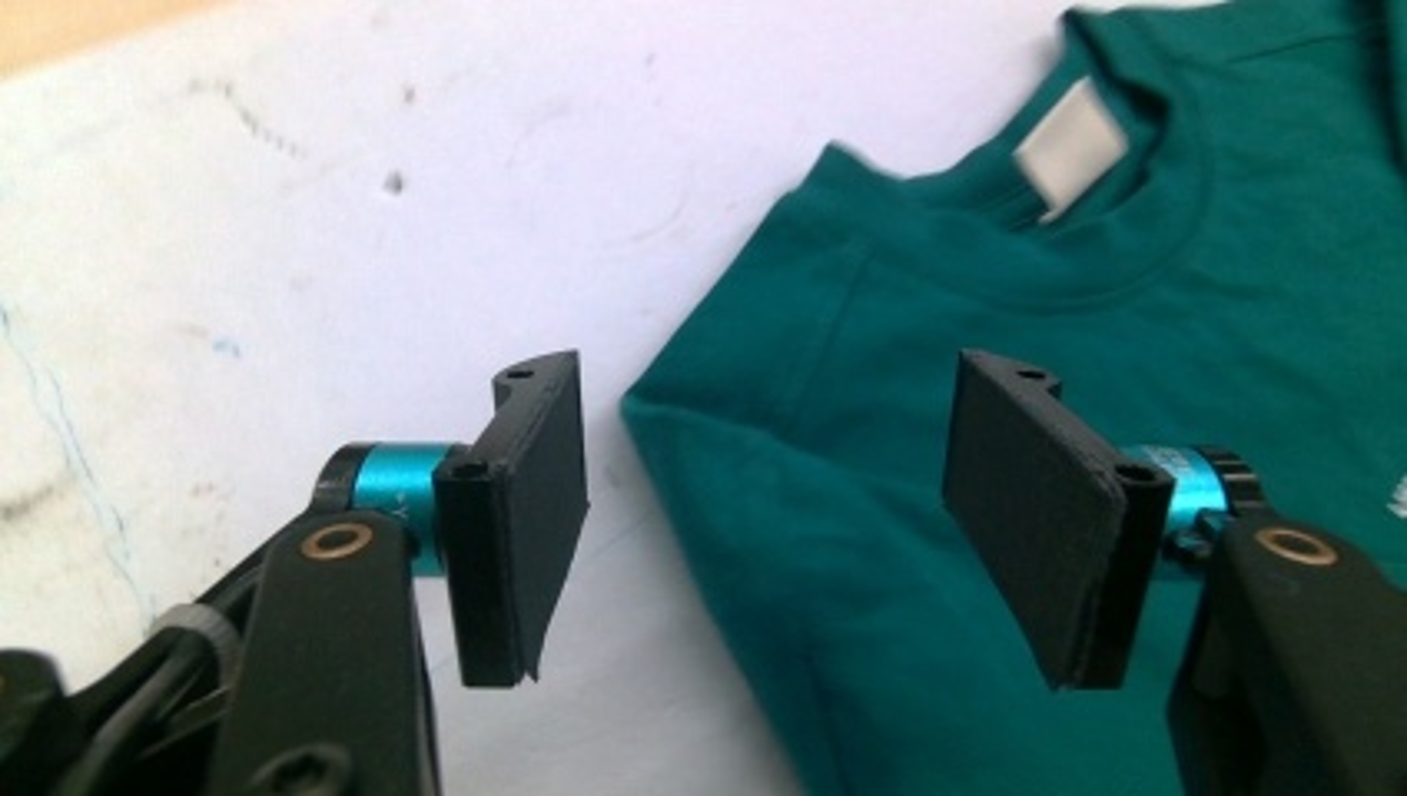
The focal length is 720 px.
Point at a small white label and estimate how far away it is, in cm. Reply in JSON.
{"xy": [1070, 140], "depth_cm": 18.9}
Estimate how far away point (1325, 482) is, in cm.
16.3
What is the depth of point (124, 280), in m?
0.172
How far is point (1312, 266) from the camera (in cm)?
19.1
